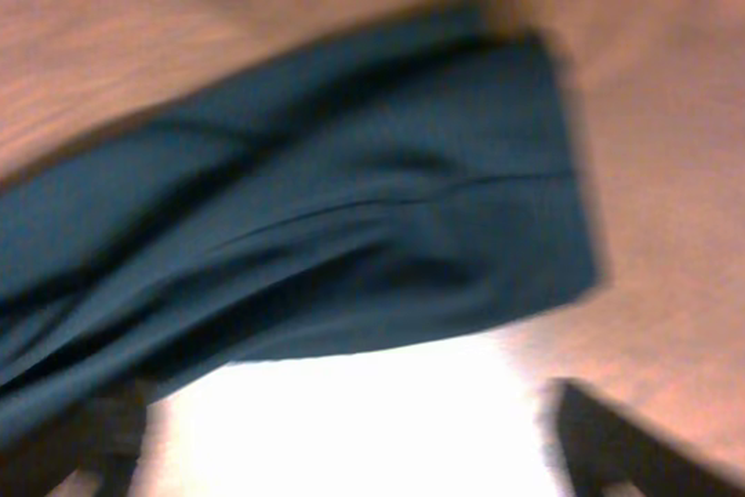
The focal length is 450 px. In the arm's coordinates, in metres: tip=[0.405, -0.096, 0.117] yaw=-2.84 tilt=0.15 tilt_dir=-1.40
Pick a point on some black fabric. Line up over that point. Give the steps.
Black fabric: pixel (333, 213)
Going straight down, the gripper lands at: (348, 249)
Gap right in the image ≈ -0.006 m
Gap up in the image ≈ 0.018 m
Image right, in the arm's axes = (cos(yaw), sin(yaw)) = (cos(-2.84), sin(-2.84)) = (-0.955, -0.297)
Image up, in the arm's axes = (-sin(yaw), cos(yaw)) = (0.297, -0.955)
Move = gap right × image right + gap up × image up = -0.006 × (-0.955, -0.297) + 0.018 × (0.297, -0.955) = (0.011, -0.015) m
Target = tip + move = (0.405, -0.096) + (0.011, -0.015) = (0.416, -0.111) m
Distance to move = √(0.011² + (-0.015)²) = 0.019 m
Lined up already (within 0.02 m)? 0.019 < 0.02, so yes
